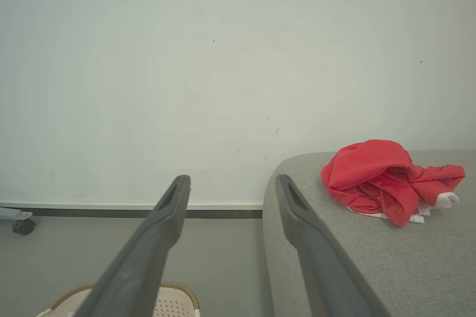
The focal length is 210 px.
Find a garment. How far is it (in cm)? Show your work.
Pixel: (381, 178)
Edge pixels: (380, 217), (402, 147)
Size in pixels = sqrt((402 - 380)**2 + (217 - 147)**2) = 73 px
True size ~ 10.9 cm
Distance = focal length * true size / size in pixels = 210 * 10.9 / 73 = 31.4 cm
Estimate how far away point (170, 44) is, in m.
0.551
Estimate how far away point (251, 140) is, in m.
0.674
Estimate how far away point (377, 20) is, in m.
0.509
